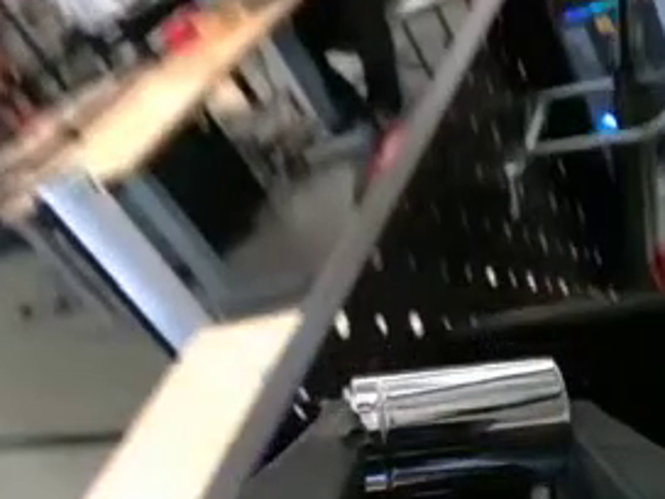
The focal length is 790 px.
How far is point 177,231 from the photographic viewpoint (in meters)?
3.045

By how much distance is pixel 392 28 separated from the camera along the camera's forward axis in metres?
3.520

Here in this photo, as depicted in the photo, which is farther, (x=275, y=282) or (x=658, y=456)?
(x=275, y=282)

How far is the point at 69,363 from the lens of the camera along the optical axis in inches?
150.31

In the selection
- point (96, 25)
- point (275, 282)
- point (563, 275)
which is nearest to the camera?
point (563, 275)

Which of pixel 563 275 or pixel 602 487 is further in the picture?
pixel 563 275

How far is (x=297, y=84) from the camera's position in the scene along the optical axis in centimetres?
395.3

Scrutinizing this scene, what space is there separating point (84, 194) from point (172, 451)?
3.714 ft

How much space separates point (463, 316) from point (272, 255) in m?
3.205

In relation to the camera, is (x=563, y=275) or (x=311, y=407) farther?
(x=563, y=275)

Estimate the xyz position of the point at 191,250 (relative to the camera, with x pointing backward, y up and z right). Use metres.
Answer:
(-3.135, -0.010, -0.537)

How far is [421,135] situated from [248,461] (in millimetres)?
110

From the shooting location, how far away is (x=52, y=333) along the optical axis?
4291mm

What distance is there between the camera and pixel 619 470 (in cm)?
7.9

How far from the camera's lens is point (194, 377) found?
1332 mm

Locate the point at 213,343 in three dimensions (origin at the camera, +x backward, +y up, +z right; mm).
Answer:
(-1388, -165, -203)

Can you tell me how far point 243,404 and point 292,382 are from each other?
104.5 centimetres

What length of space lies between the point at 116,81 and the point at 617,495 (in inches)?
151.41

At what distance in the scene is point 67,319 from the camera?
4.323 metres

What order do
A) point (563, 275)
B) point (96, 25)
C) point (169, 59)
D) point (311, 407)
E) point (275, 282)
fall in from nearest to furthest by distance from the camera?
point (311, 407)
point (563, 275)
point (275, 282)
point (169, 59)
point (96, 25)

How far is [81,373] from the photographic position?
3.665 m

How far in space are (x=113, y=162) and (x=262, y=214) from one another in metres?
1.292

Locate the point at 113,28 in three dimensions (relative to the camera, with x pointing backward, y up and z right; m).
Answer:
(-4.165, 1.104, -1.089)
